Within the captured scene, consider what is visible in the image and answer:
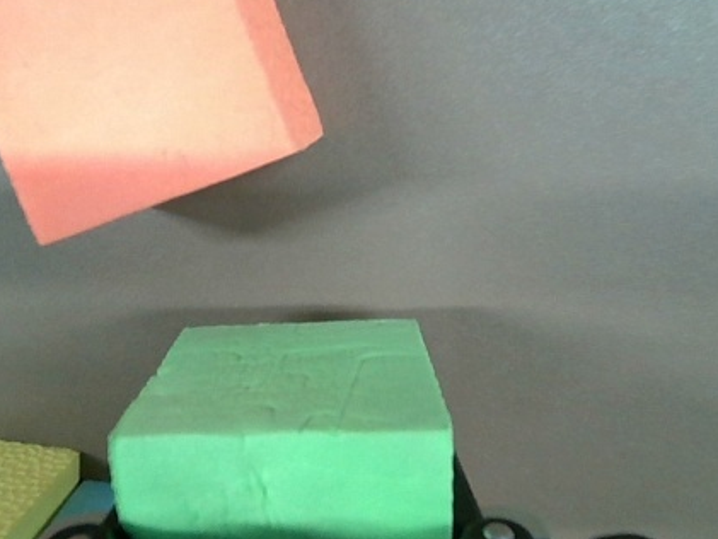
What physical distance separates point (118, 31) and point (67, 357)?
0.408ft

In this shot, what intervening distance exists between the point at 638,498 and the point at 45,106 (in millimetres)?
208

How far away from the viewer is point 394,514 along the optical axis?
0.11 metres

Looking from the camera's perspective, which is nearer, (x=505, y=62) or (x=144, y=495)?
(x=144, y=495)

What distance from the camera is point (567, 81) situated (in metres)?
0.19

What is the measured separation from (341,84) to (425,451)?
0.12 m

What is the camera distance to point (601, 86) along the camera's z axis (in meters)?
0.19

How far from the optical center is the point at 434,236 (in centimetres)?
20.0

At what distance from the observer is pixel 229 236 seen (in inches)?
7.98

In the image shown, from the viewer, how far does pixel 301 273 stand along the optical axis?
20.4 cm

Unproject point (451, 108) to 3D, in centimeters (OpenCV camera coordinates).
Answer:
(2.7, -4.7, 19.0)

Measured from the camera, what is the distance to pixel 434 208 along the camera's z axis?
0.20 meters

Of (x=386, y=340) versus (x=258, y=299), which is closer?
(x=386, y=340)

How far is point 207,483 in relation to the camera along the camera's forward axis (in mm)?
110

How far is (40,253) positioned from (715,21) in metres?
0.21

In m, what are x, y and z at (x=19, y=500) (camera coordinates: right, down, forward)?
(-0.100, 0.068, 0.197)

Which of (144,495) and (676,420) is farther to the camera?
(676,420)
